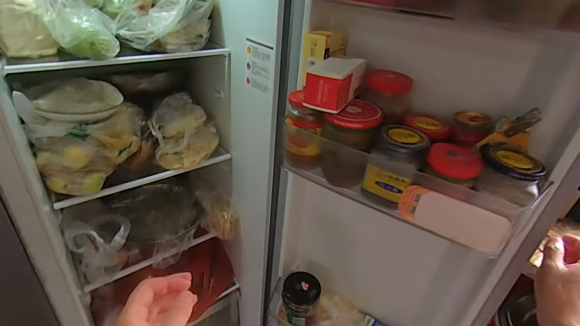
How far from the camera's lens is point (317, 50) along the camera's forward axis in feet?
1.65

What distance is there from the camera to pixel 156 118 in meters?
0.80

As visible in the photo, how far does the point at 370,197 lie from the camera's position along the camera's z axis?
48.5 centimetres

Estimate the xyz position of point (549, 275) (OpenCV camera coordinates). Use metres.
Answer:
(0.326, 0.141, 0.411)

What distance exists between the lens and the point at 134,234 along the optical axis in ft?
2.90

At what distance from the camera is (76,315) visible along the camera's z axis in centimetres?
61.1

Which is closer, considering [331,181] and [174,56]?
[331,181]

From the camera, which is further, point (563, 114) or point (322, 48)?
point (322, 48)

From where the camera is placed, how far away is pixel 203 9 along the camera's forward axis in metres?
0.68

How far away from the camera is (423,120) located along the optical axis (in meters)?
0.50

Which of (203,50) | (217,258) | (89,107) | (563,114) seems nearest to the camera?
(563,114)

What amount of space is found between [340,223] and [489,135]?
37.8cm

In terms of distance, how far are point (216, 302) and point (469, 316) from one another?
2.412ft

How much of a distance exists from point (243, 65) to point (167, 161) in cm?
29.6

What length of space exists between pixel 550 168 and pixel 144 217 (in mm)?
923

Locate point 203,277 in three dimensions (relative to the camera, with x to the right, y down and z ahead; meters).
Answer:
(-0.267, 0.354, 1.013)

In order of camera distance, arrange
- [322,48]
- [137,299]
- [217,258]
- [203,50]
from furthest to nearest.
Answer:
[217,258] → [203,50] → [322,48] → [137,299]

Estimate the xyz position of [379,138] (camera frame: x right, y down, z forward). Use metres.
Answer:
(0.124, -0.035, 0.456)

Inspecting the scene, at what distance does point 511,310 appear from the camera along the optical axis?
102.8cm

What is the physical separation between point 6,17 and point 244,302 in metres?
0.96

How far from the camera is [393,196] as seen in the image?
457mm

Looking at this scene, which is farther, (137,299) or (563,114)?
(563,114)

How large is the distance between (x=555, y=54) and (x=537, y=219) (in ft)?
0.72
